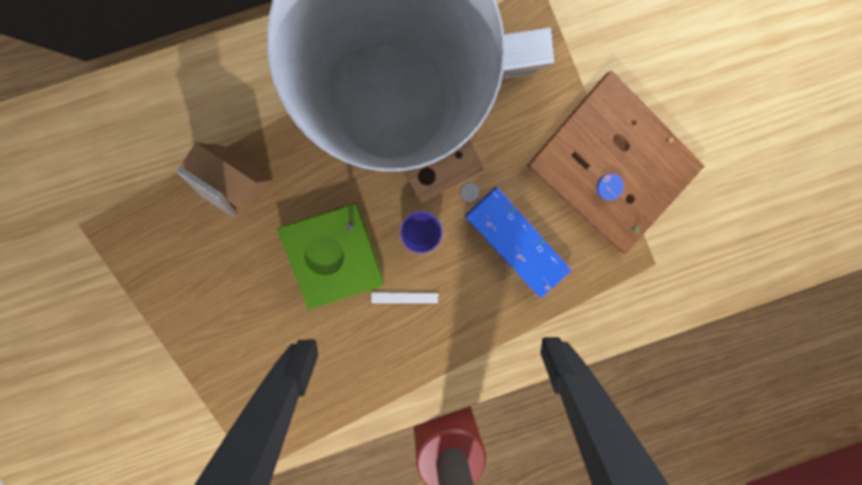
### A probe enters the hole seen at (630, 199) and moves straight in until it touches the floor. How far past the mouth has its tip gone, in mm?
10

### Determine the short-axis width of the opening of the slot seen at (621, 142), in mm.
13

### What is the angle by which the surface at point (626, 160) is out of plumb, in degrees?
90

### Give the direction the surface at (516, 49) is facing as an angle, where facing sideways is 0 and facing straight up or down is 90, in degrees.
90

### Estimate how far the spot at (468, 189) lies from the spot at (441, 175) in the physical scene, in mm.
81

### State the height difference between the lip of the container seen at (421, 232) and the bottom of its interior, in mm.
25

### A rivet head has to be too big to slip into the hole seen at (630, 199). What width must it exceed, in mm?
13

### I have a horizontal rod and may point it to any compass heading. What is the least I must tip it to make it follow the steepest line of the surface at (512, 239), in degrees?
0

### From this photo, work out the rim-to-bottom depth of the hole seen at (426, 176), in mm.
22

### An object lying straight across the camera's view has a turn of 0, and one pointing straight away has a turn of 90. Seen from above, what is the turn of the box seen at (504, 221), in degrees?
47

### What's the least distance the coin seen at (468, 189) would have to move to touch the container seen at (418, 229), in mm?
40

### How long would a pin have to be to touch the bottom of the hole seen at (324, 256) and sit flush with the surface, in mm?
8

